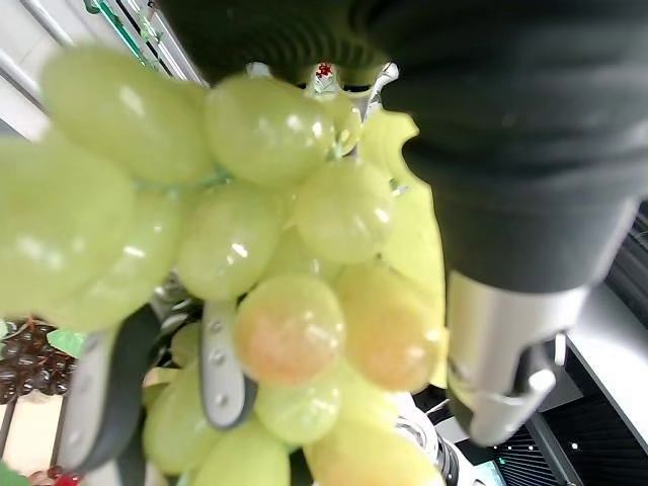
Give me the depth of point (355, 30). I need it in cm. Around 6.3 centimetres.
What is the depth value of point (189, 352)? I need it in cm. Around 10.7 centimetres.
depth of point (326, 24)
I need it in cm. Around 6.3 centimetres.
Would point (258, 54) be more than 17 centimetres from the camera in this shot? No.
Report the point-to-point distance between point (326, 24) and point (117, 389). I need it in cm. Around 10.2 centimetres.
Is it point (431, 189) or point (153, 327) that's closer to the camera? Point (431, 189).
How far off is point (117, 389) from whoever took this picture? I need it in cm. Around 8.5 centimetres.
